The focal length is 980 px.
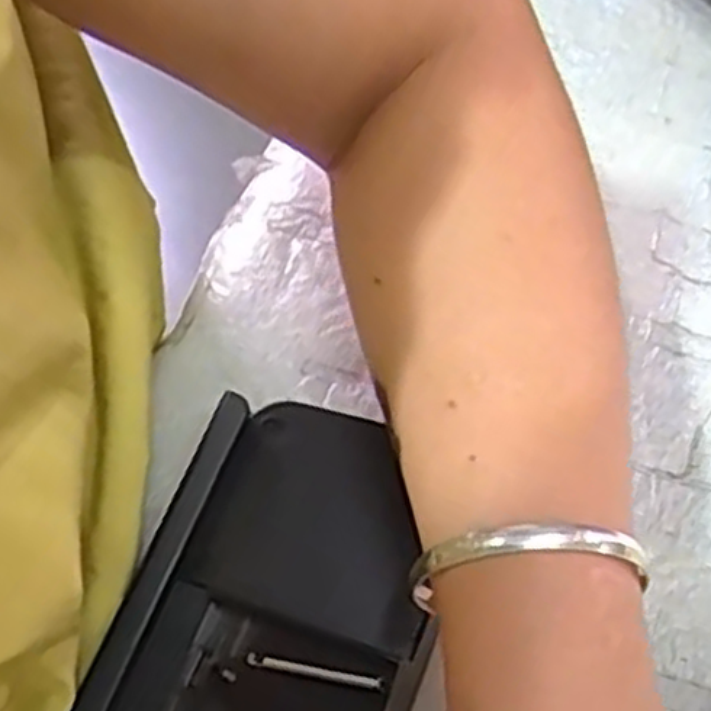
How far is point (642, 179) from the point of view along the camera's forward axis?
1.120ft

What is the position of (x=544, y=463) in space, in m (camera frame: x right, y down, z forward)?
(0.042, 0.024, 0.213)

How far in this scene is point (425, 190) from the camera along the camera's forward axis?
0.233 m

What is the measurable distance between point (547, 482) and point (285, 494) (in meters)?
0.096

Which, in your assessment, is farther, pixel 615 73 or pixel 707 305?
pixel 615 73

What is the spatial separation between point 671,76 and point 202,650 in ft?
0.838

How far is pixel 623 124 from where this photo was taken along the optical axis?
0.351 meters

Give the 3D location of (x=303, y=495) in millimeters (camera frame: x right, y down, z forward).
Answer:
(-14, 41, 283)

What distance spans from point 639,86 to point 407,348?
0.582 feet

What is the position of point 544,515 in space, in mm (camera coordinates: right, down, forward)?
(42, 36, 211)

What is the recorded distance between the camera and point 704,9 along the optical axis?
0.370 meters

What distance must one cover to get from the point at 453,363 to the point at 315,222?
126 mm

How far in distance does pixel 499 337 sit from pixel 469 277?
16 mm

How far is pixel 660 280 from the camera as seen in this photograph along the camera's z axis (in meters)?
0.324

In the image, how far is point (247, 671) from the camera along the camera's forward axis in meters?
0.260

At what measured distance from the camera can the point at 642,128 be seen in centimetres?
34.9

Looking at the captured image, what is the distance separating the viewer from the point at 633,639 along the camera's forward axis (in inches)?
8.00

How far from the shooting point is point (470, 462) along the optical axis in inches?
8.58

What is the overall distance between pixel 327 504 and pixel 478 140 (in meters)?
0.112
